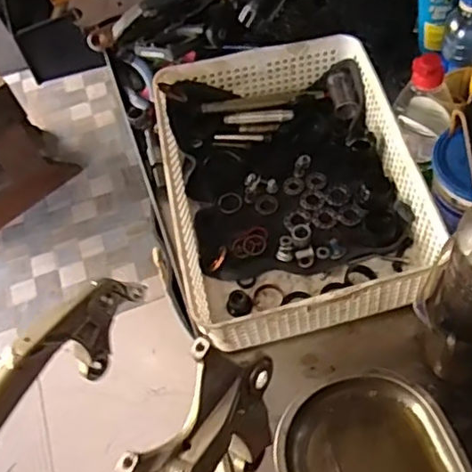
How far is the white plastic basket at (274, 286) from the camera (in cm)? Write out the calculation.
Edge pixels: (270, 47), (328, 329)
Physical span ≈ 31.0 cm
Span in the image = sqrt((328 - 270)^2 + (329 - 47)^2) = 288 px
Focal length ≈ 620 px
Depth = focal length * physical span / span in the image = 620 * 31.0 / 288 = 66.7 cm
